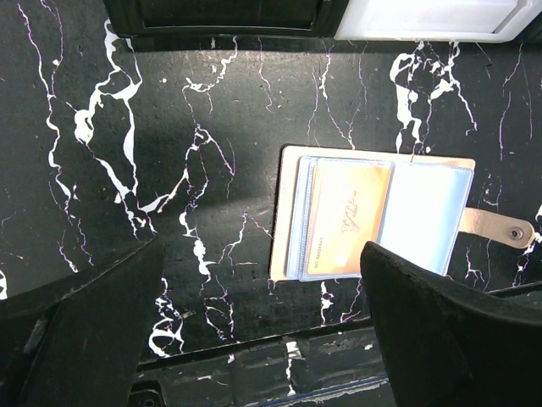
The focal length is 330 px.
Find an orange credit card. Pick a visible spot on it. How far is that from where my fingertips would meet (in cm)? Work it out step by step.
Where the fingertips would meet: at (261, 248), depth ~ 14.9 cm
Orange credit card: at (349, 191), depth ~ 24.2 cm
Ahead = object depth - fingertip depth = 24.2 - 14.9 = 9.3 cm
Right of the fingertips ~ 6.3 cm
Down from the fingertips ~ -3.0 cm
Total distance = sqrt(ahead**2 + right**2 + down**2) = sqrt(9.3**2 + 6.3**2 + (-3.0)**2) = 11.6 cm
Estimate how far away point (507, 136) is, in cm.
26.7
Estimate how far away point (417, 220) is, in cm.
26.3
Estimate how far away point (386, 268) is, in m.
0.12
